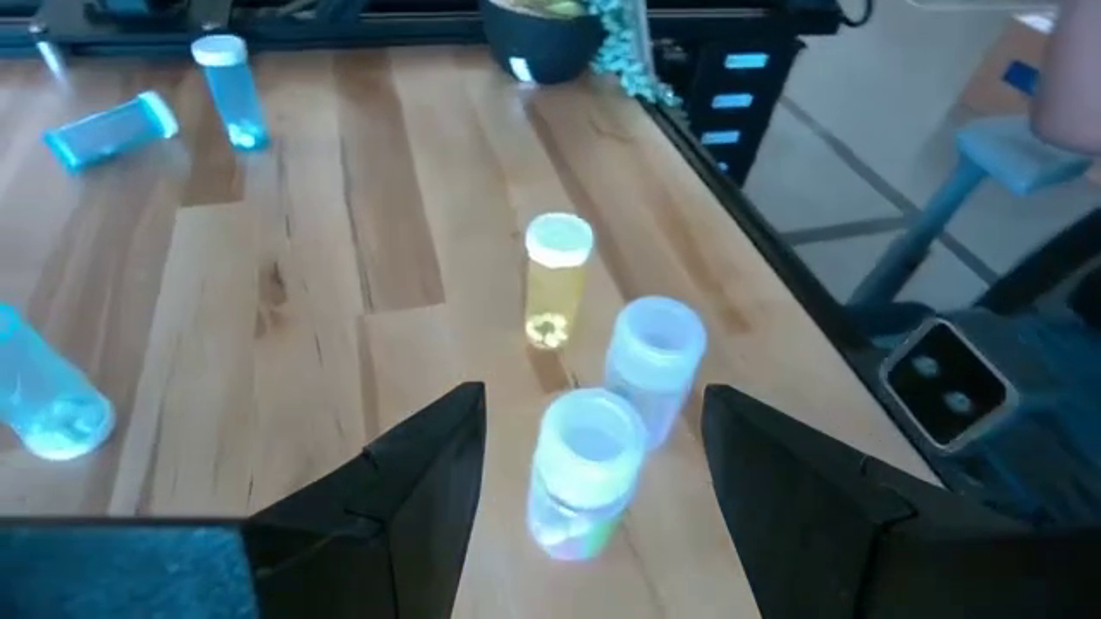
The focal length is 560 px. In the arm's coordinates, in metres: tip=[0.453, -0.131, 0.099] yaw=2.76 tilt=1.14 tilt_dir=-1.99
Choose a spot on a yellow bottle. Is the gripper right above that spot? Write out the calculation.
Yellow bottle: at (559, 232)
Spot straight below the gripper: (560, 601)
Gap right in the picture ≈ -0.004 m
Gap up in the picture ≈ 0.118 m
Picture right, in the arm's axes = (cos(yaw), sin(yaw)) = (cos(2.76), sin(2.76)) = (-0.928, 0.372)
Picture up, in the arm's axes = (-sin(yaw), cos(yaw)) = (-0.372, -0.928)
Move = gap right * picture right + gap up * picture up = -0.004 * (-0.928, 0.372) + 0.118 * (-0.372, -0.928) = (-0.040, -0.111) m
Goal = tip + move = (0.453, -0.131) + (-0.040, -0.111) = (0.413, -0.242) m
Length of the move = sqrt((-0.040)^2 + (-0.111)^2) = 0.118 m
Lined up (within 0.02 m)? 0.118 >= 0.02, so no
